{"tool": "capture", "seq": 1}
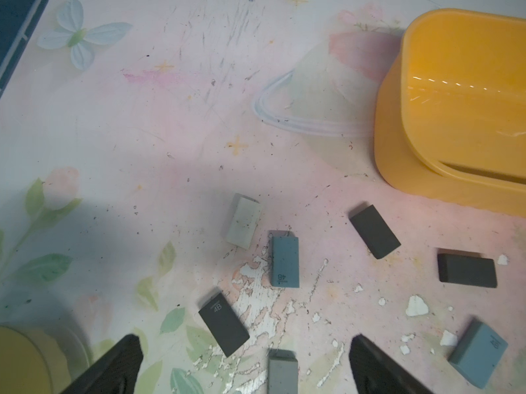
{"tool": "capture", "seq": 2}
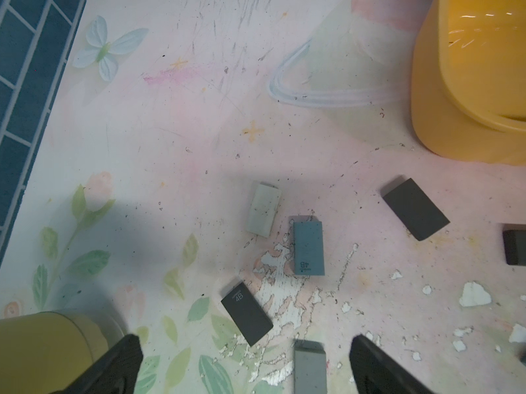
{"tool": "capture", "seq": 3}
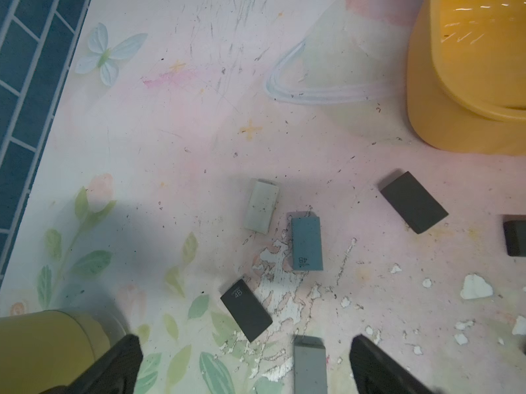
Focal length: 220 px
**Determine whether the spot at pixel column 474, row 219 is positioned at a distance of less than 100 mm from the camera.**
No.

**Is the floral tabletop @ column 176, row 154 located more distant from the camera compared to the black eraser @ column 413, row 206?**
Yes.

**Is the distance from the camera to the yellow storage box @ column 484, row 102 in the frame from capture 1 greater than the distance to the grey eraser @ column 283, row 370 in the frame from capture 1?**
Yes.

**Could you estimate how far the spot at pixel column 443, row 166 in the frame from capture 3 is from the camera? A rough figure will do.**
That's 203 mm.

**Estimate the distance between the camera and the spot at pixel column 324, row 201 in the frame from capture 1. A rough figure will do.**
Roughly 234 mm from the viewpoint.

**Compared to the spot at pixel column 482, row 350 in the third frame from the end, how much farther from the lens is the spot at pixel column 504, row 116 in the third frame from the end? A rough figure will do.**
Depth difference is 75 mm.

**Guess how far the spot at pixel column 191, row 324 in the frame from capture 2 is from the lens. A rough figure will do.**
The spot at pixel column 191, row 324 in the frame from capture 2 sits about 199 mm away.

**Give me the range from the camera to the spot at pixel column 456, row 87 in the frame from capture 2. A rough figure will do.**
Roughly 154 mm.

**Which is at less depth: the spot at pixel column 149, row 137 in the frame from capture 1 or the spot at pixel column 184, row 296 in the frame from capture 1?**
The spot at pixel column 184, row 296 in the frame from capture 1 is closer to the camera.

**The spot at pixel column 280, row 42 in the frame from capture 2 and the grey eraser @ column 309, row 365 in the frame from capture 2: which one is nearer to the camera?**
That's the grey eraser @ column 309, row 365 in the frame from capture 2.

